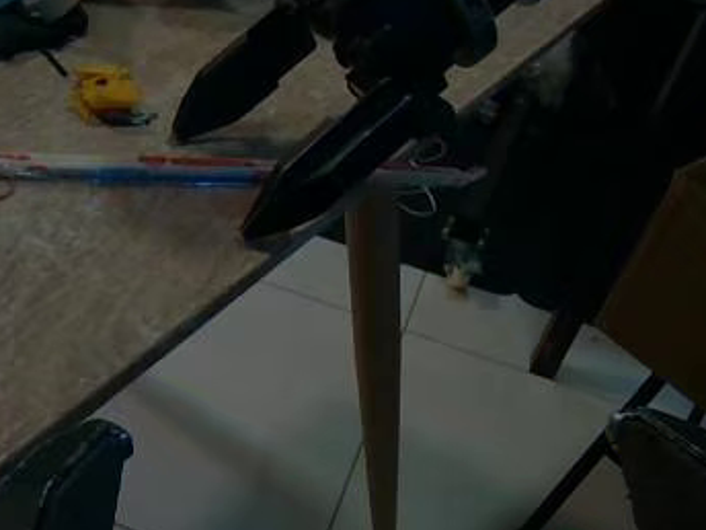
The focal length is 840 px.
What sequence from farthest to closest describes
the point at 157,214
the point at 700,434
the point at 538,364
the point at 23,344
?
the point at 538,364 → the point at 157,214 → the point at 23,344 → the point at 700,434

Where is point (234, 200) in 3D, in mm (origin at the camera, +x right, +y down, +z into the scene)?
(-46, -25, 321)

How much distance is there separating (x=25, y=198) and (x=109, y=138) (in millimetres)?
59

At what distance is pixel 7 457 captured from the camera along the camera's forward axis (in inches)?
7.82

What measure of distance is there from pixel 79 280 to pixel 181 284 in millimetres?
33

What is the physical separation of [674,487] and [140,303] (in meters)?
0.196

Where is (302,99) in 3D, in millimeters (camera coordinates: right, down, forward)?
(-24, -80, 403)

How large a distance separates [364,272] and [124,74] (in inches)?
16.53

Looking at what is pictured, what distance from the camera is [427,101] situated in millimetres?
327

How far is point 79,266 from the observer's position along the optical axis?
264 mm

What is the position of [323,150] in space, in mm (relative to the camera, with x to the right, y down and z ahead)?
(-11, -42, 307)

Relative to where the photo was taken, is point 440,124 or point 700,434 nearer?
point 700,434

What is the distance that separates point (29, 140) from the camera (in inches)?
12.56

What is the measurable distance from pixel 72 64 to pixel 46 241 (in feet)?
0.488

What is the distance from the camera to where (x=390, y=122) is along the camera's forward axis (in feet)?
1.046

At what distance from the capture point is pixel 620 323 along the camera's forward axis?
0.879 m

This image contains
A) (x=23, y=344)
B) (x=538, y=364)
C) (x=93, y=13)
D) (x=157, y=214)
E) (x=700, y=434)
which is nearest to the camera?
(x=700, y=434)

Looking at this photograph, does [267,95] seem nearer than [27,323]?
No

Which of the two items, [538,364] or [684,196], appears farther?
[538,364]

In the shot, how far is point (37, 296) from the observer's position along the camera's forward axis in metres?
0.247

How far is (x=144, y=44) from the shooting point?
1.385 ft

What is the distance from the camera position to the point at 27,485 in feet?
0.268
